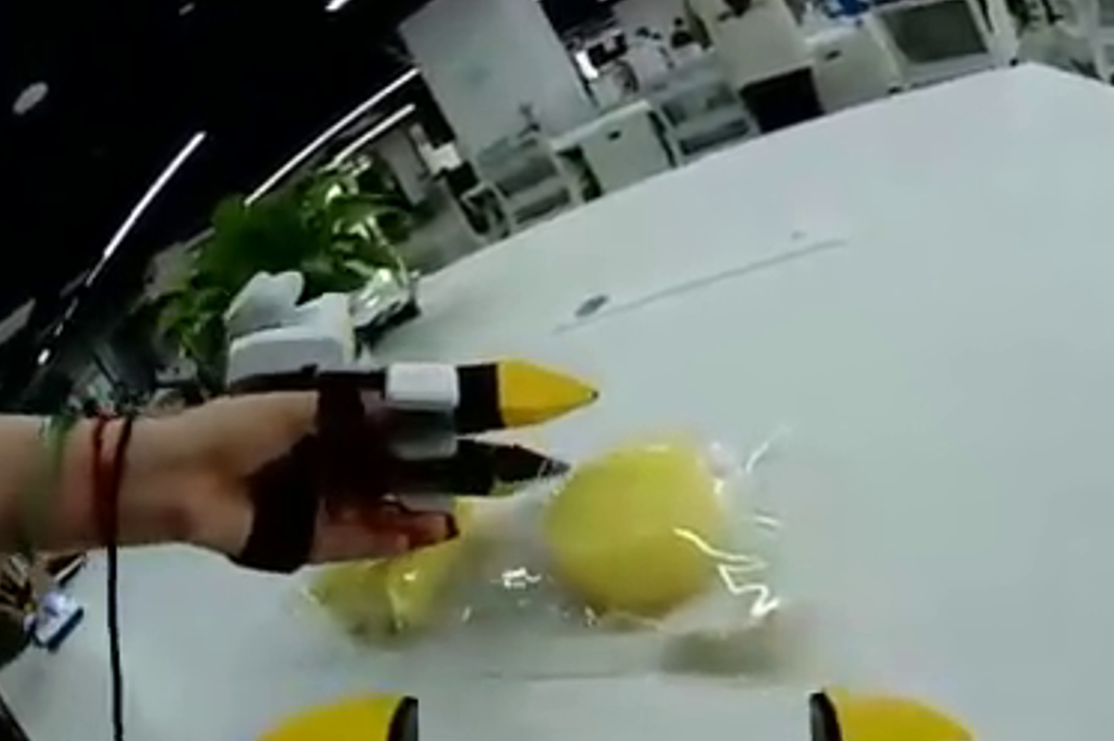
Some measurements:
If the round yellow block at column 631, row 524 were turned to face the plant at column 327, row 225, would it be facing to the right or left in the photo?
left

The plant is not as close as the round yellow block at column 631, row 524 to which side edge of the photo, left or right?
right

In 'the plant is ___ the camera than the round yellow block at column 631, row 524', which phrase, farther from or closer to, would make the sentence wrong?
closer to

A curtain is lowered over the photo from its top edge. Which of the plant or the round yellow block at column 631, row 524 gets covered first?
the plant

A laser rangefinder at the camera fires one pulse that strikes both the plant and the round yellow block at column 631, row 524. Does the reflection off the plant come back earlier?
no

